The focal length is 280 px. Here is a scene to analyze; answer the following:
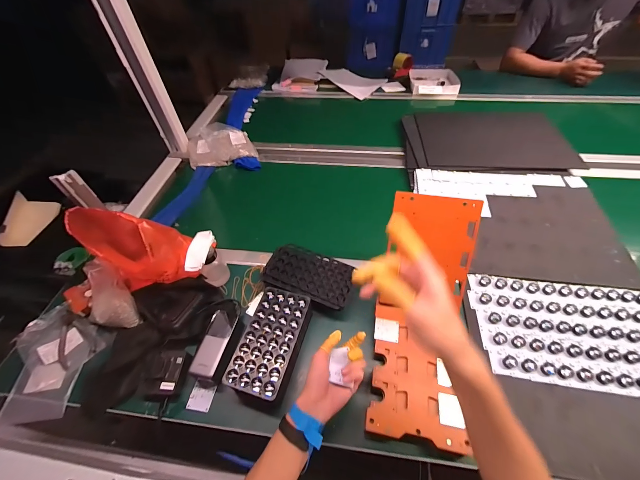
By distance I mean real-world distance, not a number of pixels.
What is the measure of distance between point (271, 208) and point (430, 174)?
55.7 cm

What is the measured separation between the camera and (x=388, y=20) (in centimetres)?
202.2

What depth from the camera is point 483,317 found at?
1.942 ft

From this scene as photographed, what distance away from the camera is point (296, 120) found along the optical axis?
4.234 ft

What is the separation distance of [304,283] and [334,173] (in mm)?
553

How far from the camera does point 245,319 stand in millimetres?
614

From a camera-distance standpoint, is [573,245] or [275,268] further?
[573,245]

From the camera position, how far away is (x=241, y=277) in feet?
2.28

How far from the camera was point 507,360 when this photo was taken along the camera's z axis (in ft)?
1.73

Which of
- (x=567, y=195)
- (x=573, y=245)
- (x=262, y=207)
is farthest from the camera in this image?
(x=262, y=207)

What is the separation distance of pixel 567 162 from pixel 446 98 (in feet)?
1.88

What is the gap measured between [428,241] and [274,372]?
0.38 metres

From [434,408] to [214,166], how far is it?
0.93m

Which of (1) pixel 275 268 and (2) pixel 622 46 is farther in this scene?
(2) pixel 622 46

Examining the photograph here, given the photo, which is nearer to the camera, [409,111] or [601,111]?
[409,111]

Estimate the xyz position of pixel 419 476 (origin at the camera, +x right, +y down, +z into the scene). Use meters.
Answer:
(0.185, 0.442, 0.518)

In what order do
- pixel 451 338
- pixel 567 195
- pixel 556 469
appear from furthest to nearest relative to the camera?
pixel 567 195, pixel 556 469, pixel 451 338

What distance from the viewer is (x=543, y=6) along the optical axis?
47.49 inches

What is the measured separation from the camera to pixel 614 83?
1318mm

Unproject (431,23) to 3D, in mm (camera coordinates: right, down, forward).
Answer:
(802, -1554, 1990)

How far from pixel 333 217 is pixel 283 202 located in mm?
200

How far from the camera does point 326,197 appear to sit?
1054mm

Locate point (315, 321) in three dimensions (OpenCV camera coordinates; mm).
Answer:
(-10, 182, 618)
